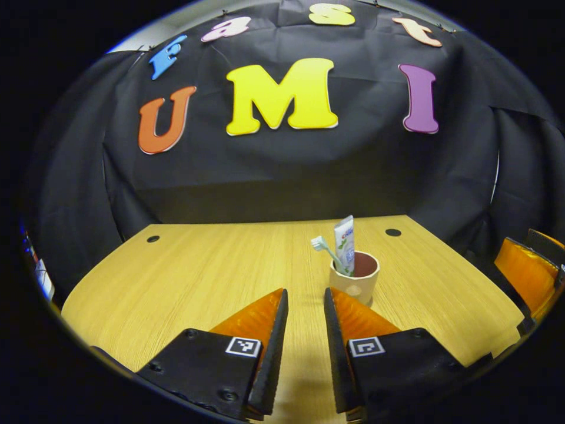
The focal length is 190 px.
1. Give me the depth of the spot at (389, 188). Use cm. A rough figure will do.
50 cm
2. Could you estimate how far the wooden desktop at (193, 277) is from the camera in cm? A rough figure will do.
35 cm
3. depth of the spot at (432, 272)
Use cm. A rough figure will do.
28 cm
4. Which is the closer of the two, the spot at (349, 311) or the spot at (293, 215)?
The spot at (349, 311)
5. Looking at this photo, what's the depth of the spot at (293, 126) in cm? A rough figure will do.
46 cm
